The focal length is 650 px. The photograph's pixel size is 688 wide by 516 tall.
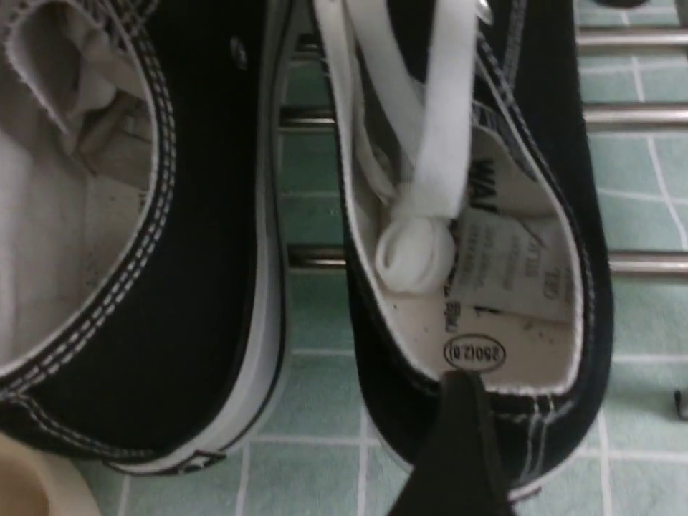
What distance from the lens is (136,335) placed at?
0.459 feet

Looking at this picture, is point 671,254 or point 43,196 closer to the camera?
point 43,196

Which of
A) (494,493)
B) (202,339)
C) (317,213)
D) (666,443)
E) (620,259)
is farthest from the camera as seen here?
(317,213)

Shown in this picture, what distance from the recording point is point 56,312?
0.17 meters

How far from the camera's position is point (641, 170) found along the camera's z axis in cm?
30.9

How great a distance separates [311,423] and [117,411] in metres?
0.14

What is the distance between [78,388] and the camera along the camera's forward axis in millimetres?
136

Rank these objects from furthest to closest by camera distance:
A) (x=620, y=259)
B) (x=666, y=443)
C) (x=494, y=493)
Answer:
(x=666, y=443)
(x=620, y=259)
(x=494, y=493)

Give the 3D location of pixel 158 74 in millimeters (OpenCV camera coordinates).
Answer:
(-42, -41, 149)

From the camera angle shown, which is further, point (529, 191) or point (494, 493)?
point (529, 191)

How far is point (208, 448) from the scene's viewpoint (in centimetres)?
16.5

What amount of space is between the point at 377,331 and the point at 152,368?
50mm

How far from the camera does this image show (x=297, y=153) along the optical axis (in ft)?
1.08

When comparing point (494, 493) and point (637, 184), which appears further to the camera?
point (637, 184)

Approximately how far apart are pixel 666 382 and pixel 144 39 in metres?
0.23

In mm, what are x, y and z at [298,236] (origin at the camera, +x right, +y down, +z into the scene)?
(-22, -10, 310)

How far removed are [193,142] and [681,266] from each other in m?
0.16

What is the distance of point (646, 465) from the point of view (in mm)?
253

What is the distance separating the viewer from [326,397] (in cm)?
27.5

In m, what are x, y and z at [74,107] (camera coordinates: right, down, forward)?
(-0.073, -0.041, 0.179)

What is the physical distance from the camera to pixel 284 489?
26.1cm

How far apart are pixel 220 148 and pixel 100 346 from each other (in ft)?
0.18

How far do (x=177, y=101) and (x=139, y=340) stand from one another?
5.5cm
